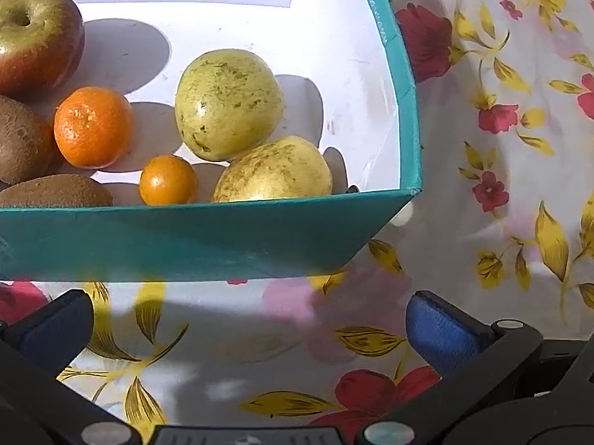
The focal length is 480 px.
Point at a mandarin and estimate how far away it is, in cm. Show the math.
Pixel: (92, 121)
Edges: (93, 87), (93, 168)
Span in pixels = 168 - 87 = 81 px
Physical span ≈ 4.4 cm
Depth = focal length × physical span / span in pixels = 480 × 4.4 / 81 = 26.1 cm
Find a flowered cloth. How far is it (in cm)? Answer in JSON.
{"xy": [568, 208], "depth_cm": 29.7}
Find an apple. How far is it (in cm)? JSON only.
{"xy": [32, 31], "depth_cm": 23.4}
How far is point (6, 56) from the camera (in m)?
0.233
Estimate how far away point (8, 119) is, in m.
0.231
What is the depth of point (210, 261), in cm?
20.8
